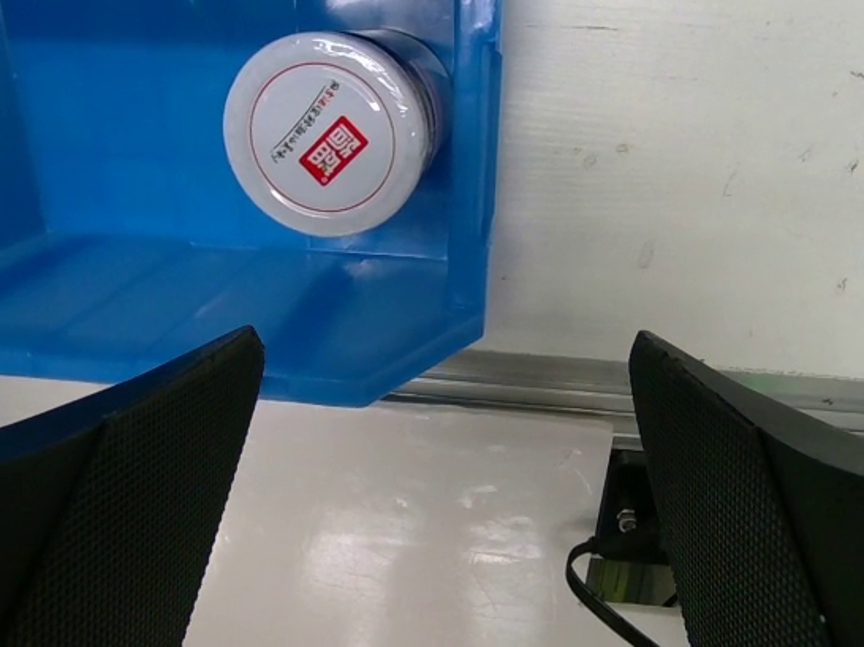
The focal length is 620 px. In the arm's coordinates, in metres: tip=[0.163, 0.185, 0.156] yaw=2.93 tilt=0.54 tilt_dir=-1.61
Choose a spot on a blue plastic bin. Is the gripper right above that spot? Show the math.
Blue plastic bin: at (119, 250)
Spot straight below the gripper: (480, 234)
Gap right in the picture: about -0.175 m
Gap up in the picture: about -0.023 m
Picture right, in the arm's axes = (cos(yaw), sin(yaw)) = (cos(2.93), sin(2.93)) = (-0.978, 0.210)
Picture up, in the arm's axes = (-sin(yaw), cos(yaw)) = (-0.210, -0.978)
Move = gap right * picture right + gap up * picture up = -0.175 * (-0.978, 0.210) + (-0.023) * (-0.210, -0.978) = (0.176, -0.014) m
Goal = tip + move = (0.163, 0.185) + (0.176, -0.014) = (0.339, 0.171) m
Length of the move = sqrt(0.176^2 + (-0.014)^2) = 0.177 m
Lined up (within 0.02 m)? 0.177 >= 0.02, so no
